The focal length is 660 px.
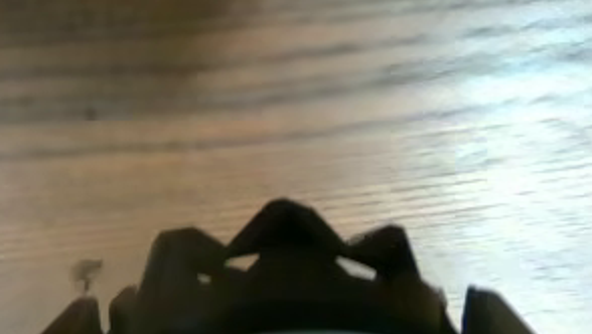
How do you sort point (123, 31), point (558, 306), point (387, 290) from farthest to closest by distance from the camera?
1. point (558, 306)
2. point (123, 31)
3. point (387, 290)

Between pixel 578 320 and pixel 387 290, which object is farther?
pixel 578 320

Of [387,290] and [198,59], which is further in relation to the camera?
[198,59]

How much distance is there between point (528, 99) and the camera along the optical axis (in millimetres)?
136

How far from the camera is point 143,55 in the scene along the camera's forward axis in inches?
4.75

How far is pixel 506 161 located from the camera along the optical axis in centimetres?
14.7

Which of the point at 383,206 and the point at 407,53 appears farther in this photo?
the point at 383,206

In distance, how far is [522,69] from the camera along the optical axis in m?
0.131

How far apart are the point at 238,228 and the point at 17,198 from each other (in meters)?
0.049

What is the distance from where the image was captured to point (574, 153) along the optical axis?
0.482ft

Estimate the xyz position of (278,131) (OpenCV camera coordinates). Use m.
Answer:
(-0.004, -0.007, 0.135)

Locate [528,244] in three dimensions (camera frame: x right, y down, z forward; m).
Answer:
(0.056, 0.018, 0.164)

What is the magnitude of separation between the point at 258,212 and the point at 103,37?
54 millimetres

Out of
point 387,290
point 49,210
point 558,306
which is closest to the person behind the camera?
point 387,290

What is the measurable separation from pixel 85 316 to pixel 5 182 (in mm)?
67

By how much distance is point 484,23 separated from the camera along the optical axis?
123 millimetres

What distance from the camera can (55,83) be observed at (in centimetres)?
12.3

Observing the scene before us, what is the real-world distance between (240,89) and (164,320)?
5.6cm

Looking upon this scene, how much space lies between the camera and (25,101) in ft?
0.410

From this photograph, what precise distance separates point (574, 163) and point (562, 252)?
2.9 cm

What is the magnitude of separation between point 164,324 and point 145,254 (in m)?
0.073

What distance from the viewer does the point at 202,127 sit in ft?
0.436

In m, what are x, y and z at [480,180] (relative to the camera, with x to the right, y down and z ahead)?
(0.041, 0.003, 0.149)
